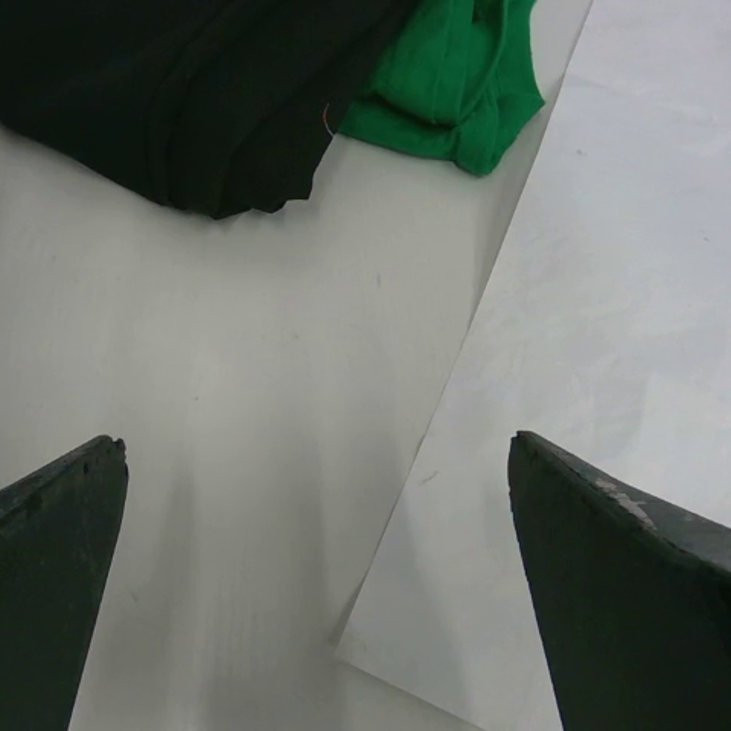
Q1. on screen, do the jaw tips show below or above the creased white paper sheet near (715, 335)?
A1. Below.

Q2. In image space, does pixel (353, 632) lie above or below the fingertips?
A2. Below.

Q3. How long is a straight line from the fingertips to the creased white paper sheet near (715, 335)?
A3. 160 millimeters.

